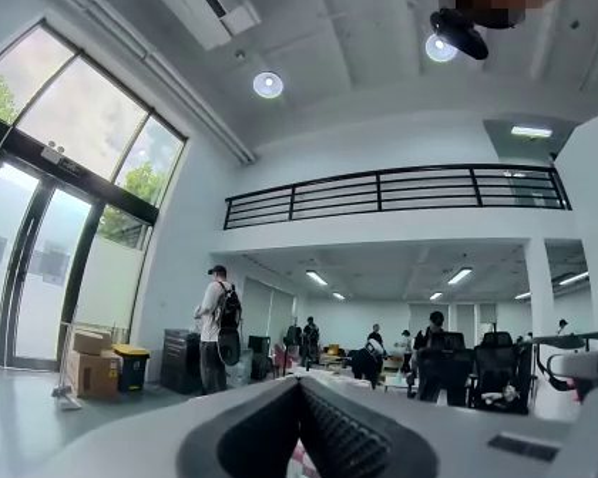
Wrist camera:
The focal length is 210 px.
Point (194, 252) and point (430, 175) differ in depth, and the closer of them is point (430, 175).
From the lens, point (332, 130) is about 4.20 meters away.
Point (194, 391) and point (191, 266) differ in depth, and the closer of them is point (194, 391).
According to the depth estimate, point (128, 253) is 2.89 meters from the camera.
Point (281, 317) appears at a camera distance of 6.55 meters.
